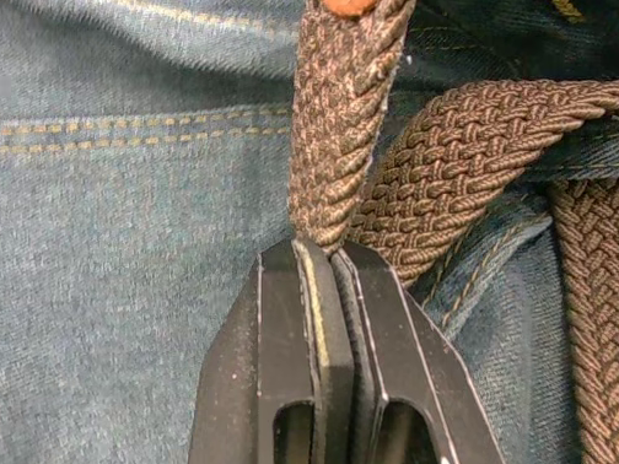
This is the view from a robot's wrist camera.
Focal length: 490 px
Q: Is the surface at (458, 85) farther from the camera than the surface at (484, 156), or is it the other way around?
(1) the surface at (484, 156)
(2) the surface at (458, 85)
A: (2)
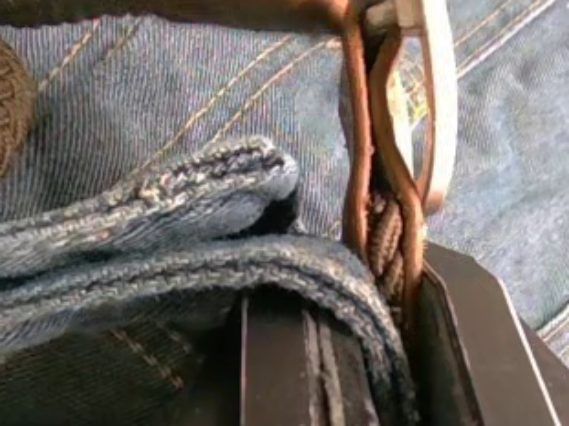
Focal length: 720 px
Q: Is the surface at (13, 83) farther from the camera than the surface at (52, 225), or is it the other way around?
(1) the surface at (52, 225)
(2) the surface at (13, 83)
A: (2)
